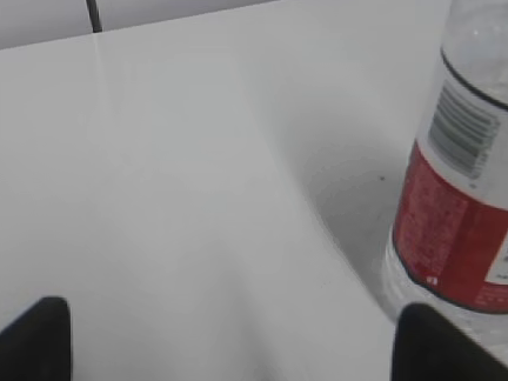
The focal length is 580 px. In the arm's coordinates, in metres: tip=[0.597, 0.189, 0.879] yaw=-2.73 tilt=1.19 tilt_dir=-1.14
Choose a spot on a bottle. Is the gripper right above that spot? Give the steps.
Bottle: pixel (500, 208)
Spot straight below the gripper: below the image
Gap right in the image ~ 0.075 m
Gap up in the image ~ 0.055 m
Image right, in the arm's axes = (cos(yaw), sin(yaw)) = (cos(-2.73), sin(-2.73)) = (-0.916, -0.400)
Image up, in the arm's axes = (-sin(yaw), cos(yaw)) = (0.400, -0.916)
Move = gap right * image right + gap up * image up = 0.075 * (-0.916, -0.400) + 0.055 * (0.400, -0.916) = (-0.047, -0.080) m
New position = tip + move = (0.597, 0.189) + (-0.047, -0.080) = (0.550, 0.109) m
Length of the move = sqrt((-0.047)**2 + (-0.080)**2) = 0.093 m
Lined up (within 0.02 m)? 0.093 >= 0.02, so no
